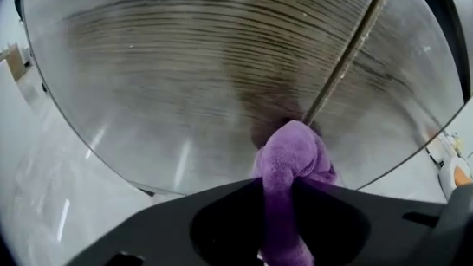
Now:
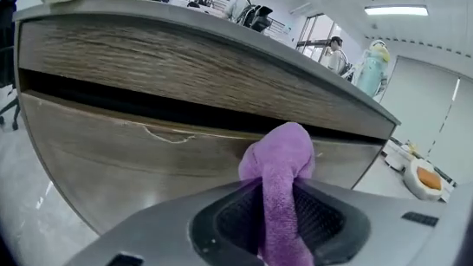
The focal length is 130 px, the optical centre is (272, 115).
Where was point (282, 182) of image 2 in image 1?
moved
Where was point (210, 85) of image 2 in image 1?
moved
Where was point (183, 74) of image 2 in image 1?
moved
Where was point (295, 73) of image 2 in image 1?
moved
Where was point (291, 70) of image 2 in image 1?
moved
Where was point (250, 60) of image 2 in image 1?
moved
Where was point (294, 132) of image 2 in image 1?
moved
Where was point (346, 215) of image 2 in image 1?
on the gripper
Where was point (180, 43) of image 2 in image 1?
moved
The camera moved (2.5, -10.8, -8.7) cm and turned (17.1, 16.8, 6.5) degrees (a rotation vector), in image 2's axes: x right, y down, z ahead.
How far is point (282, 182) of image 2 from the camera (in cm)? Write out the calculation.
Same point in image 1: it moved, so can't triangulate
Depth by eye ≈ 8.3 cm
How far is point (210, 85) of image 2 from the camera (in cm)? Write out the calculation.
Same point in image 1: it moved, so can't triangulate
Depth by eye ≈ 9.3 cm
